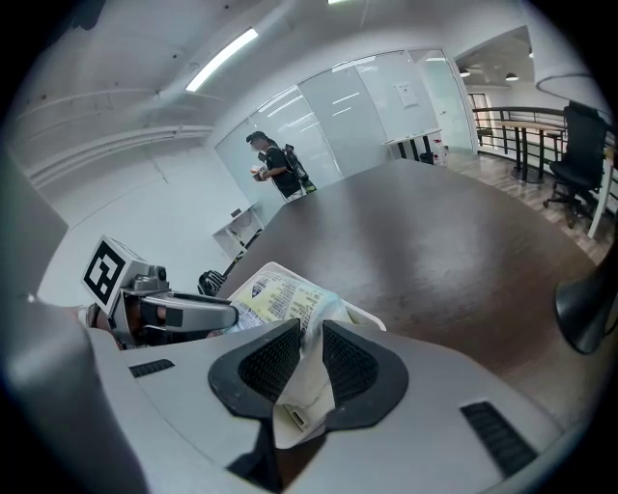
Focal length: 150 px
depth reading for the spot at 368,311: 0.17 meters
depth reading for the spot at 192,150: 2.16 meters
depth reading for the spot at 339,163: 2.52 meters
